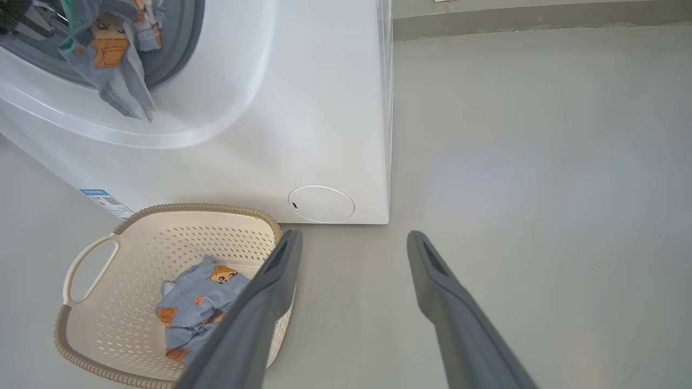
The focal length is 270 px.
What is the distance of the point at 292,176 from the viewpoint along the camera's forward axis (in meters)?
0.375

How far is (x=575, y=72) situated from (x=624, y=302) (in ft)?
1.800

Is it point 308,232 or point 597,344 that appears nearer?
point 597,344

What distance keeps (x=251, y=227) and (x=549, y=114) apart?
63.6cm

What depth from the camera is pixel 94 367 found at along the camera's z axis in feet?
0.863

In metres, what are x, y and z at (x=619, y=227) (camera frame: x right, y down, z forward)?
(0.425, 0.060, 0.396)

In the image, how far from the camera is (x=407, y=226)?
46.2 cm

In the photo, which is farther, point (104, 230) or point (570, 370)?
point (104, 230)

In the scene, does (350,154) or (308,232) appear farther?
(308,232)

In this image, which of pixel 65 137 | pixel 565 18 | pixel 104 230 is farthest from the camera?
pixel 565 18

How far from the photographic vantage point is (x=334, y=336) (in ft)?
1.235

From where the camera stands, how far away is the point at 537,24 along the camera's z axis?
749 mm

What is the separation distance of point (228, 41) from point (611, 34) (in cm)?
97.7

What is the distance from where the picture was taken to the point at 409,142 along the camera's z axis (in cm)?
57.7

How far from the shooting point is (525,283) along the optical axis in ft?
1.227

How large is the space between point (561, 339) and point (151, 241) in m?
0.612

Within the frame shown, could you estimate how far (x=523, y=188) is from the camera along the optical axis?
468 mm

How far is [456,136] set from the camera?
0.566 meters

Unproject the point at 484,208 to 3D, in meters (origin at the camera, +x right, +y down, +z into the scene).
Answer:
(0.238, 0.033, 0.457)

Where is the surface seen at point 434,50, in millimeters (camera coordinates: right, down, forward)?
(260, -408, 778)

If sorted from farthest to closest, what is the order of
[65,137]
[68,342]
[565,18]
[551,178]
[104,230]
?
[565,18], [104,230], [551,178], [65,137], [68,342]

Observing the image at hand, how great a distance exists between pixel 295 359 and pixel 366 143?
31.3 centimetres

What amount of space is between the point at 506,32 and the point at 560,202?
0.594 metres
